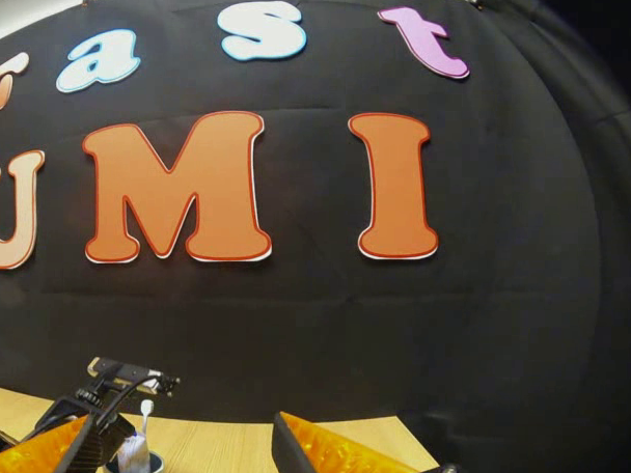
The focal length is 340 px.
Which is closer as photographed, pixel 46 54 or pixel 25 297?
pixel 25 297

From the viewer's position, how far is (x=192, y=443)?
1.382 ft

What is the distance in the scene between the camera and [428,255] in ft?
1.888

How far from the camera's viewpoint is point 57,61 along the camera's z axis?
1.833 feet

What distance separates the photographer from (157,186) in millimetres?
528

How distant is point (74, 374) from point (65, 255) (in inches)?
11.68

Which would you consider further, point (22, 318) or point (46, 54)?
point (46, 54)

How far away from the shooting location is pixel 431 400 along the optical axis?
0.571m

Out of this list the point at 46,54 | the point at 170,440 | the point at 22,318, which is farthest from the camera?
the point at 46,54

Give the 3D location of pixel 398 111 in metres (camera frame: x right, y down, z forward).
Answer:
(0.179, -0.266, 0.592)

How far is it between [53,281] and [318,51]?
770 millimetres

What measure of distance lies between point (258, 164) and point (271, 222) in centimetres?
11.5

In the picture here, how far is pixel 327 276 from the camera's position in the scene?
555mm

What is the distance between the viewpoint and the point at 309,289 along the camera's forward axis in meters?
0.550

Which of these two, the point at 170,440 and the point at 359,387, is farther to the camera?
the point at 359,387

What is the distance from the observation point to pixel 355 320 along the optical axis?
0.559 m

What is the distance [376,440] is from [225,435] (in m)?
0.269

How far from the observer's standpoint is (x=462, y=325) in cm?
58.2

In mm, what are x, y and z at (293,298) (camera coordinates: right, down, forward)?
(-35, 115, 547)

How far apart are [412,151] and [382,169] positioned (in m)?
0.079

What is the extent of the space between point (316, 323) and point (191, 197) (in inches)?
12.62

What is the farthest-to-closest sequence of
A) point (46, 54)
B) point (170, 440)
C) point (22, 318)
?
point (46, 54), point (22, 318), point (170, 440)

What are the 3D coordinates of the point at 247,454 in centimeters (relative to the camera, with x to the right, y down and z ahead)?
(-7.2, 37.6, 40.5)
